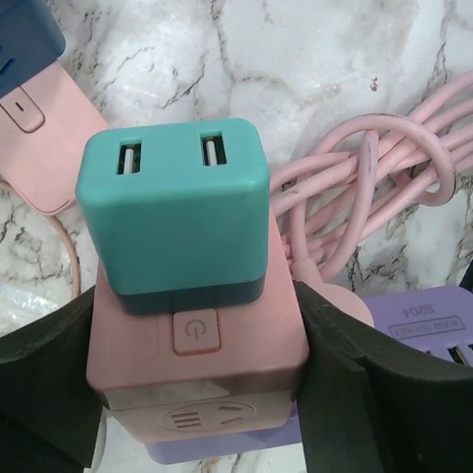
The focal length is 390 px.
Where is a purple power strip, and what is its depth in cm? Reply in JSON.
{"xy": [442, 322], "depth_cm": 17.3}
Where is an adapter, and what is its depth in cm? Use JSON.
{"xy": [173, 196], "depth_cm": 8.2}
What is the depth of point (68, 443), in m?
0.082
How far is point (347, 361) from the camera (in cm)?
7.3
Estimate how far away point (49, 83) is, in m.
0.143
